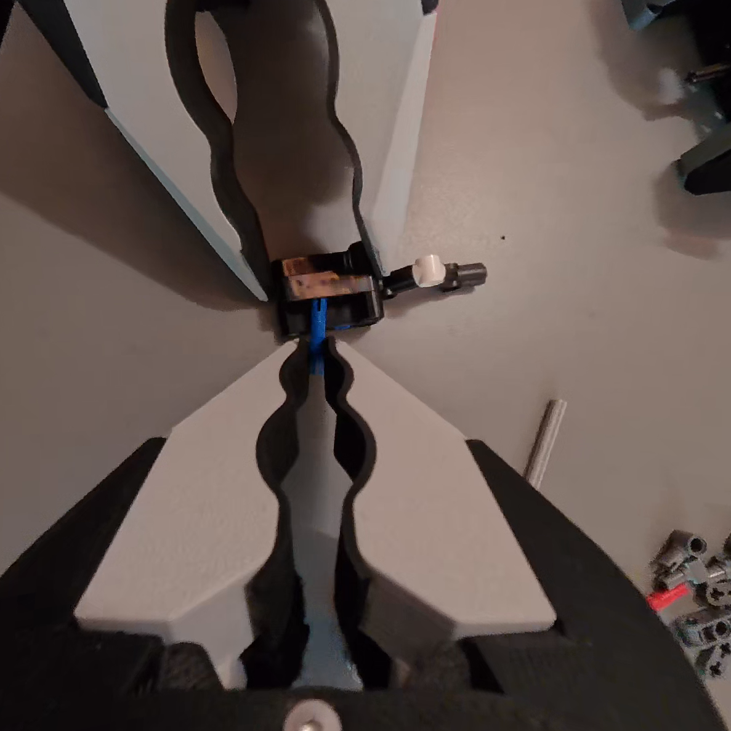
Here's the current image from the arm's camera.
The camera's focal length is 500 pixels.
Query: depth from camera for the surface at (398, 614)
Result: 6.7 centimeters
Query: depth from camera for the surface at (39, 122)
Result: 14.9 centimeters
Query: depth from camera for the surface at (450, 492)
Result: 8.4 centimeters
Query: depth from camera for the surface at (511, 287)
Result: 18.1 centimeters
Query: depth from camera for the surface at (69, 388)
Result: 14.1 centimeters
Query: depth from camera for the surface at (367, 296)
Result: 15.4 centimeters
